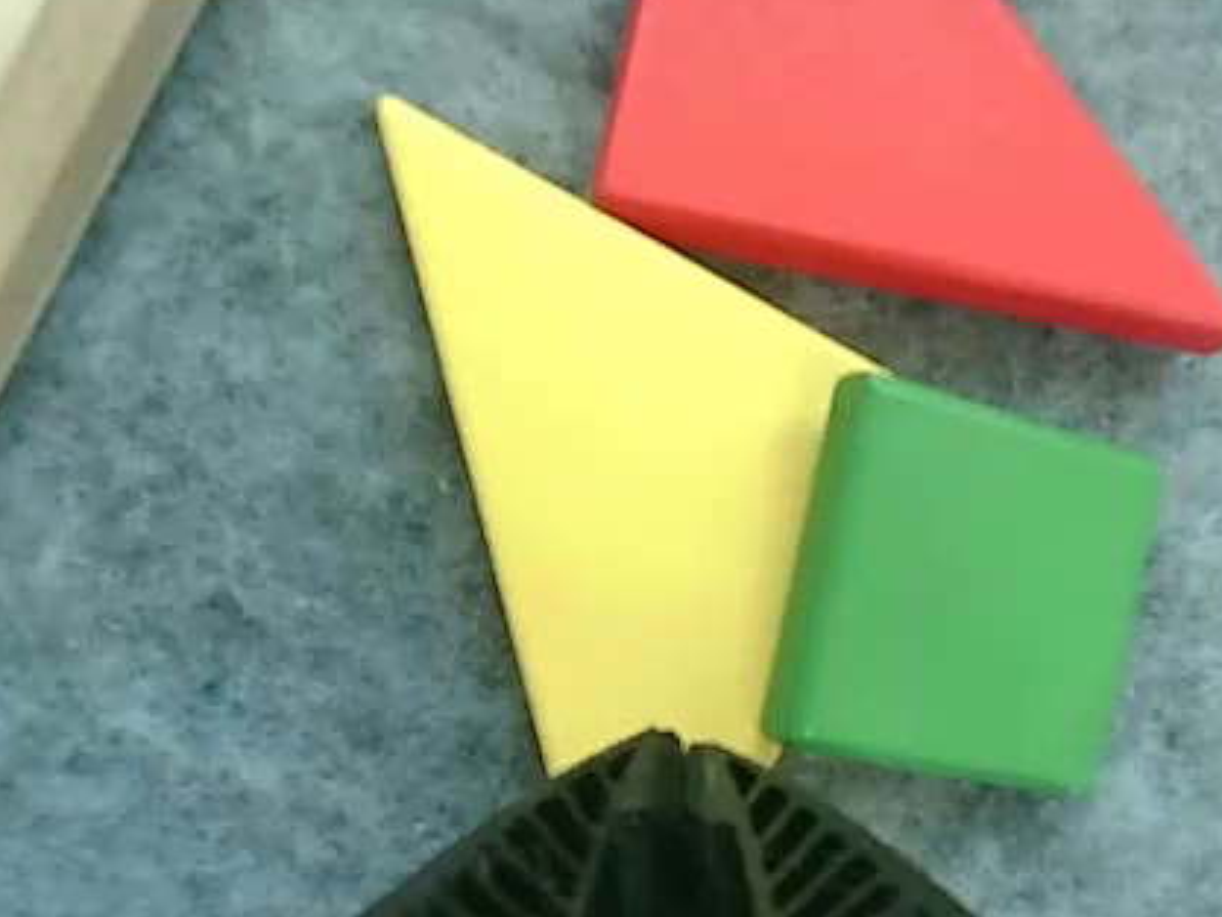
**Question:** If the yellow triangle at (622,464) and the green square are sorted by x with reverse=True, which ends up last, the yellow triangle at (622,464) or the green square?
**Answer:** The yellow triangle.

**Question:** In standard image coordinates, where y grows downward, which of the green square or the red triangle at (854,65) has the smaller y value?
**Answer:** The red triangle.

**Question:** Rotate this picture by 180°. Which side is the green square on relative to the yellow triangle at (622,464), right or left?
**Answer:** Left.

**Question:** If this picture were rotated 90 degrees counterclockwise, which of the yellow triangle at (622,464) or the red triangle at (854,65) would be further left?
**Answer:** The red triangle.

